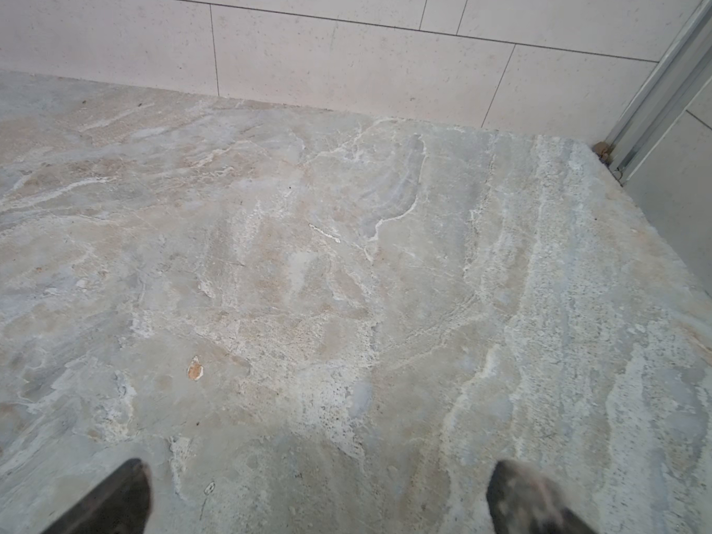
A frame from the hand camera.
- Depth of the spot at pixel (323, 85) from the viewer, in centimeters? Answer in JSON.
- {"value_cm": 40.0}
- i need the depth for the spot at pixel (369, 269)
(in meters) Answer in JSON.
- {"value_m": 0.241}
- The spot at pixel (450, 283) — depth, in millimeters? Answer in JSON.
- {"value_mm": 246}
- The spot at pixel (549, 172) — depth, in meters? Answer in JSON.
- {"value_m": 0.369}
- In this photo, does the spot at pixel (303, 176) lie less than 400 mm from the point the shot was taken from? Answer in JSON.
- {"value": true}
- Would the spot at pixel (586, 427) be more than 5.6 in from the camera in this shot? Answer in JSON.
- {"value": true}
